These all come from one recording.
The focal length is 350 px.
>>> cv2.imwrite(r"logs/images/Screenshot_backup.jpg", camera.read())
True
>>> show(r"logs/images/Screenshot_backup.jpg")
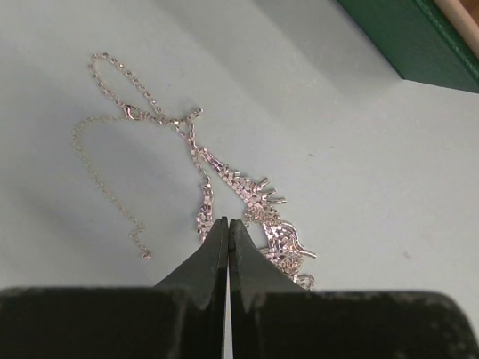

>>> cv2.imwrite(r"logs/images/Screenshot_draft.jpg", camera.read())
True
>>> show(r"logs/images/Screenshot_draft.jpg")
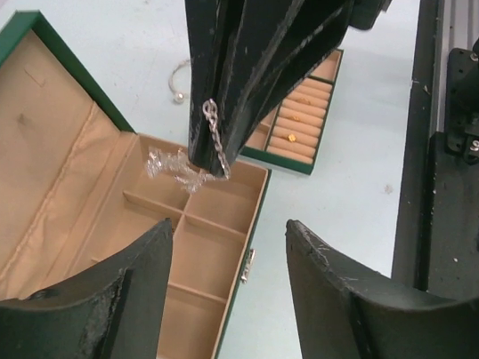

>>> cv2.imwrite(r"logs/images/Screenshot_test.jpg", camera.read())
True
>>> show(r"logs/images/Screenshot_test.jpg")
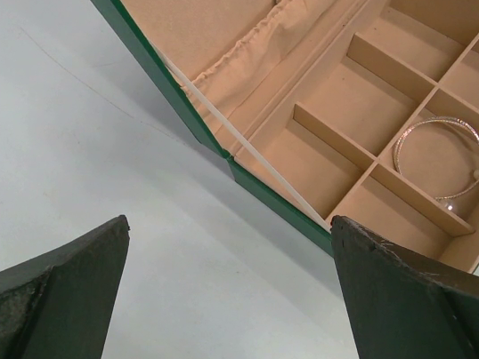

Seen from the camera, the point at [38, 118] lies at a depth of thirty-four centimetres.
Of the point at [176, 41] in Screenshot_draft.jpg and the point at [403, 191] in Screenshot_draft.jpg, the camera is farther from the point at [176, 41] in Screenshot_draft.jpg.
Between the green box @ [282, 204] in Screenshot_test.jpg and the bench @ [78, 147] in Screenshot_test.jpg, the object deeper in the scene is the bench.
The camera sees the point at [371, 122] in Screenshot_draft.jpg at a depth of fifty-one centimetres.
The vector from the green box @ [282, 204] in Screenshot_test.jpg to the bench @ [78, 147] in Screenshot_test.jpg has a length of twenty-one centimetres.
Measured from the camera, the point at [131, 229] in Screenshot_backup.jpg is eighteen centimetres away.
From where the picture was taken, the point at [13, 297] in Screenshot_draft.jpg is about thirty-one centimetres away.
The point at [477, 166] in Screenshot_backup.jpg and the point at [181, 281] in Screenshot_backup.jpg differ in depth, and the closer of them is the point at [181, 281] in Screenshot_backup.jpg.
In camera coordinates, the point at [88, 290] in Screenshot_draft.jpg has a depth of seven centimetres.
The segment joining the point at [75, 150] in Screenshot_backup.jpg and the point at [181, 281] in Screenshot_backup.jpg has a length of twelve centimetres.
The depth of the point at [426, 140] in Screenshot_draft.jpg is fifty-one centimetres.
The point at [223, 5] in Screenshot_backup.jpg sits fifteen centimetres from the camera.
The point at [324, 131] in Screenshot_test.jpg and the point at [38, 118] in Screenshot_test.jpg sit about twenty-eight centimetres from each other.
